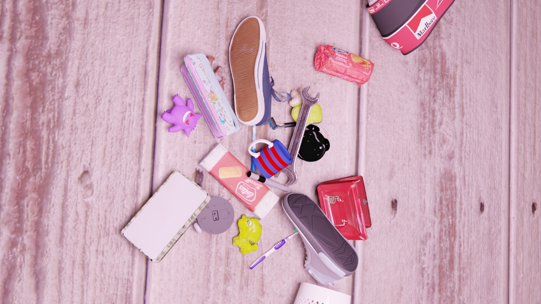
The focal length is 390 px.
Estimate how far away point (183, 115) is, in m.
0.943
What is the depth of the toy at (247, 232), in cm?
101.6
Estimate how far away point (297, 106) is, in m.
1.046
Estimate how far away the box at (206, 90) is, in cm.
95.5
